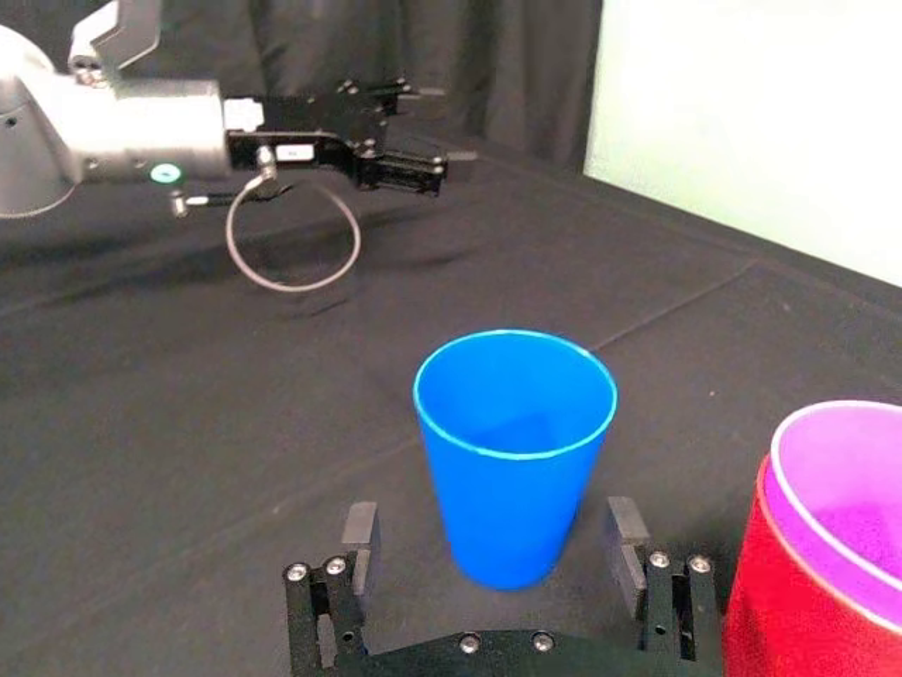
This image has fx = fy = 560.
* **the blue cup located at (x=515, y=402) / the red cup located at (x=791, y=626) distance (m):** 0.11
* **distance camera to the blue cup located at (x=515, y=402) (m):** 0.22
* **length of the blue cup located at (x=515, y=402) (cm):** 9
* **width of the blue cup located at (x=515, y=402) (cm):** 6
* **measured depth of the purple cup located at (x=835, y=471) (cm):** 16
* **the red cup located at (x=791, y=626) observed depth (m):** 0.13
